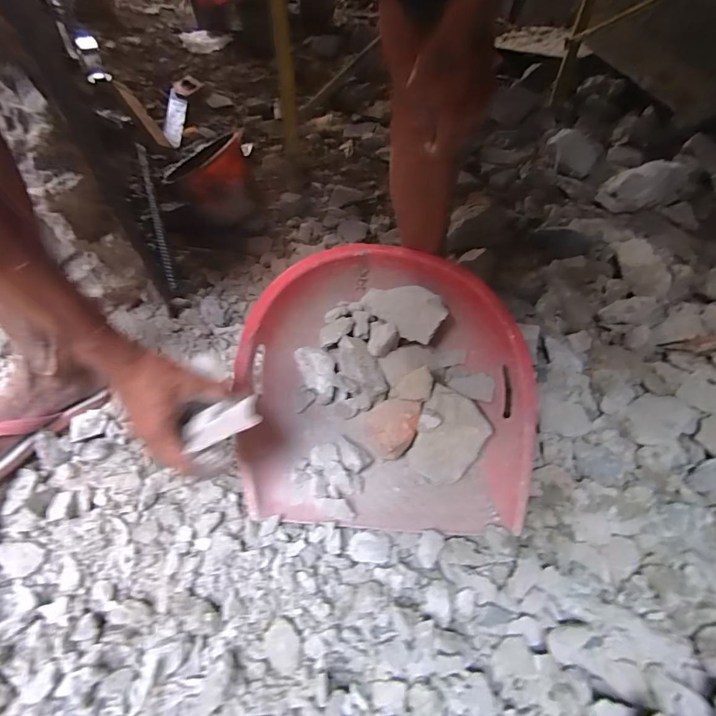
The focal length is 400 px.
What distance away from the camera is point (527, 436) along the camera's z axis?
58.5 cm

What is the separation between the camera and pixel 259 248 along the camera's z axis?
1050 mm

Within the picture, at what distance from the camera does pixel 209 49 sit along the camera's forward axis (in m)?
1.769

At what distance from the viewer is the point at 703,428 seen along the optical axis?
771mm

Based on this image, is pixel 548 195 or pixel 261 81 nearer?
pixel 548 195

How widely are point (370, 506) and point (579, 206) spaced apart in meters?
1.089

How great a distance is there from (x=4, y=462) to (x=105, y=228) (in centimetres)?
32.4

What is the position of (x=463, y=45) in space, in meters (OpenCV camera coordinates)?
(0.102, -0.303, 0.390)

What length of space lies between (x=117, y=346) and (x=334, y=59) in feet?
6.529

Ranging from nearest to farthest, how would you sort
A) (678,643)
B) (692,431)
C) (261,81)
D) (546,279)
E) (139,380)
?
1. (139,380)
2. (678,643)
3. (692,431)
4. (546,279)
5. (261,81)

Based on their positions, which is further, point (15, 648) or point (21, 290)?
point (15, 648)

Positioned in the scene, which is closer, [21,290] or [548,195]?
[21,290]

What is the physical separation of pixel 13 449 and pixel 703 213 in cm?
166.1

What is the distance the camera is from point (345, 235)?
3.535 feet

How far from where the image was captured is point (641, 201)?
1.139 metres

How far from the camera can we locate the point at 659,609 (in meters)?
0.561

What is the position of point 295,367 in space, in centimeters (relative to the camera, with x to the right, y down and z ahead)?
(-10.0, 1.5, 64.7)

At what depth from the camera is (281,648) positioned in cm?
41.9

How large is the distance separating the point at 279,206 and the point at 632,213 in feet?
3.360

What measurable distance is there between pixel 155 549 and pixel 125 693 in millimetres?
132

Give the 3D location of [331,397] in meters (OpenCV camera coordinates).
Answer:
(-0.042, 0.064, 0.646)

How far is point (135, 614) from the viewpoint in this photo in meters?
0.443

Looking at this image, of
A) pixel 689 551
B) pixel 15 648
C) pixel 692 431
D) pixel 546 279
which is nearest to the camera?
pixel 15 648
